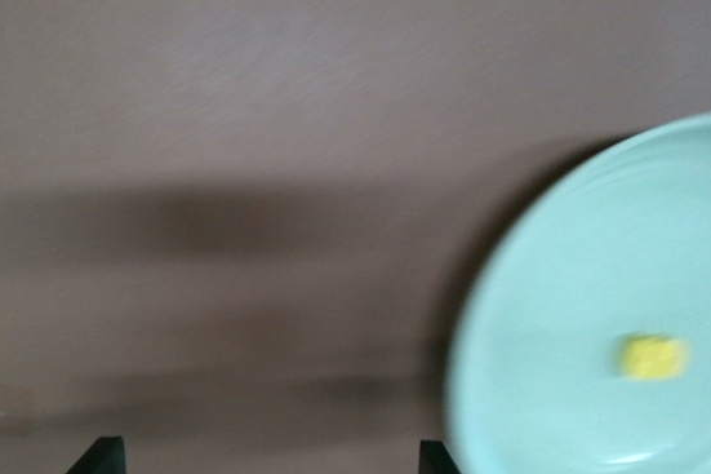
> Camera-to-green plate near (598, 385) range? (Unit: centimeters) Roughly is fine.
approx. 22 cm
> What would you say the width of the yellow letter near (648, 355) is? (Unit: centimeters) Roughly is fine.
approx. 2 cm
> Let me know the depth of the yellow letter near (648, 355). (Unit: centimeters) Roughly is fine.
approx. 21 cm
